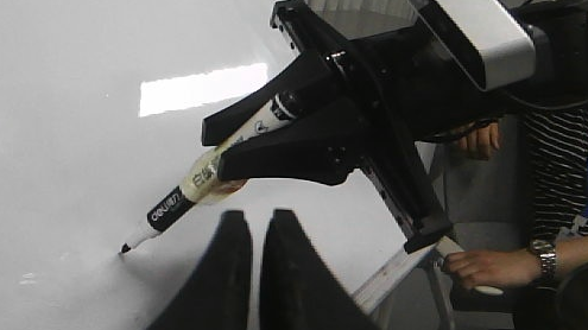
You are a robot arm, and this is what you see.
Input: sideways offset the marker near (279, 112) vs gripper
Give it in centimeters.
Output: 1.3 cm right
Input: The marker near (279, 112) — depth? Give it in centimeters.
Output: 30.2 cm
